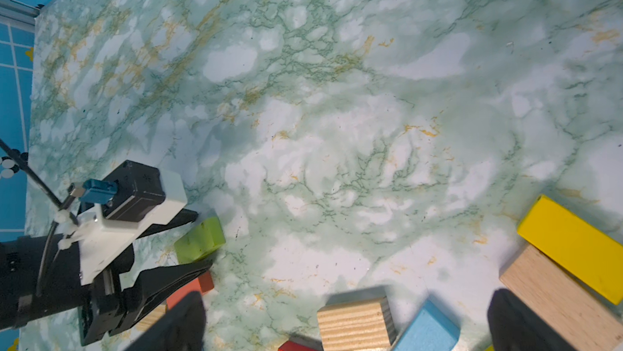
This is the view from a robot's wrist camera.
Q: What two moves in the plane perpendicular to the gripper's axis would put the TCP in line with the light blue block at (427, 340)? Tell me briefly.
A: You'd move 5.9 cm right and 11.7 cm down.
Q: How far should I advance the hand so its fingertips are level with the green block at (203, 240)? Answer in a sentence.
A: Counting only the direction the gripper points, the green block at (203, 240) is ahead of the jaw tips by 16.6 cm.
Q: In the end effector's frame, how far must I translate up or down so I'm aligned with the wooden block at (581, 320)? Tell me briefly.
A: Go 7.3 cm down.
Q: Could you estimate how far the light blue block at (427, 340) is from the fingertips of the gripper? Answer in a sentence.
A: The light blue block at (427, 340) is located 14.5 cm from the end effector's fingertips.
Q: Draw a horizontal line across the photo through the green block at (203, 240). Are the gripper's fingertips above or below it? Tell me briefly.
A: In the photo, the gripper's fingertips are below the green block at (203, 240).
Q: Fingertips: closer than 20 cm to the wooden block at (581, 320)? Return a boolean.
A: true
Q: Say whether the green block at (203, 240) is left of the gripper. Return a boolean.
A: true
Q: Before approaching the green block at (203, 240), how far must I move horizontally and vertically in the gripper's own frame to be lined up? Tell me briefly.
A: You'd move 14.2 cm left and 13.7 cm down.
